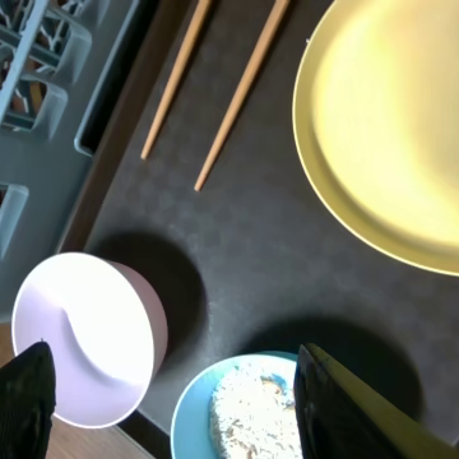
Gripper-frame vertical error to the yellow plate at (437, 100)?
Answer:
4.1 cm up
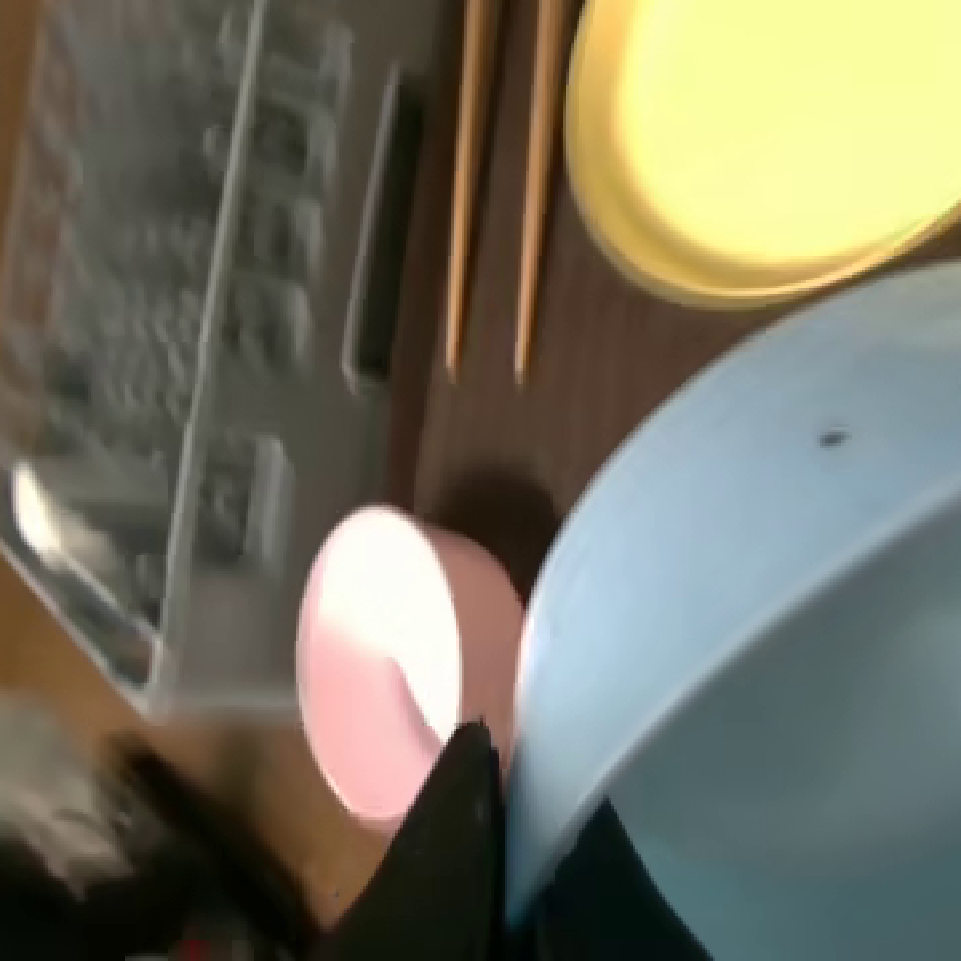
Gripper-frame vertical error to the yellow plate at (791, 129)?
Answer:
5.8 cm up
